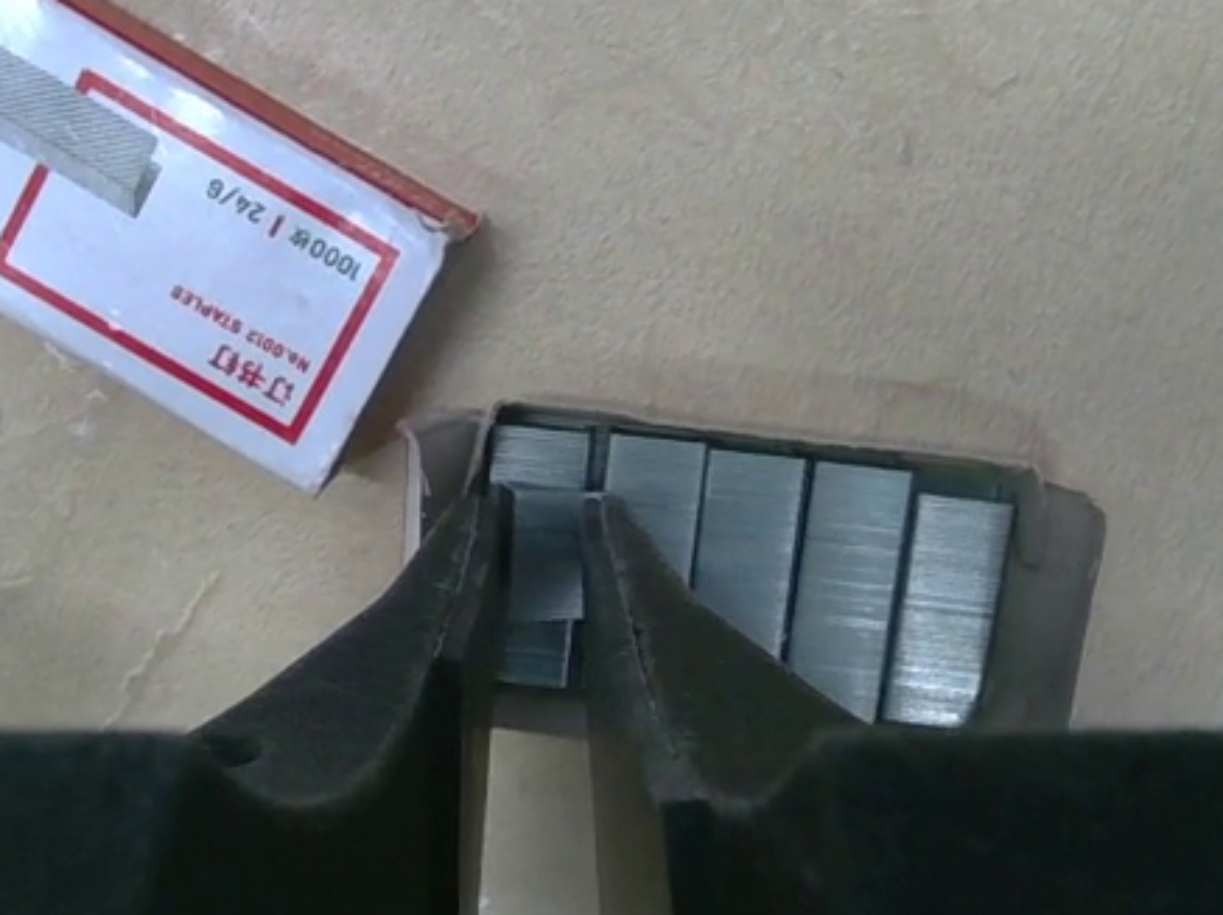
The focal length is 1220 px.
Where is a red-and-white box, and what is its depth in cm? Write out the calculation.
Pixel: (194, 239)
Edges: (59, 346), (220, 71)
Size in pixels = sqrt((220 - 59)^2 + (346 - 71)^2) = 319 px
Real size: about 3.8 cm
Depth = focal length * real size / size in pixels = 1220 * 3.8 / 319 = 14.5 cm
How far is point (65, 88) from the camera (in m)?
0.14
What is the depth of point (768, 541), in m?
0.15
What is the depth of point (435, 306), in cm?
15.9
